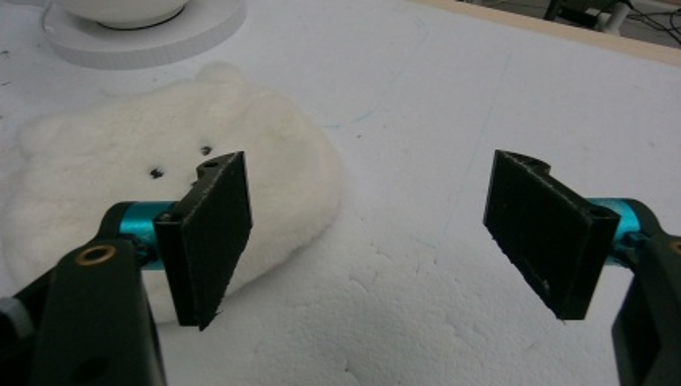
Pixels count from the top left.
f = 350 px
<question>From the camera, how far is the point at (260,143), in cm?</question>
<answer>It's roughly 20.9 centimeters from the lens.</answer>
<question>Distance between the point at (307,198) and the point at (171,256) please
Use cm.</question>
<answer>I'd say 11.7 centimeters.</answer>
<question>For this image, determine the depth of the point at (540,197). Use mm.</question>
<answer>About 87 millimeters from the camera.</answer>
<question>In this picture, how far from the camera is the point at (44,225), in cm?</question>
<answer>The depth is 17.2 centimeters.</answer>
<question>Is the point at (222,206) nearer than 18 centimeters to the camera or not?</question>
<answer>yes</answer>
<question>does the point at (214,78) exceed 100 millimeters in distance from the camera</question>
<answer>yes</answer>
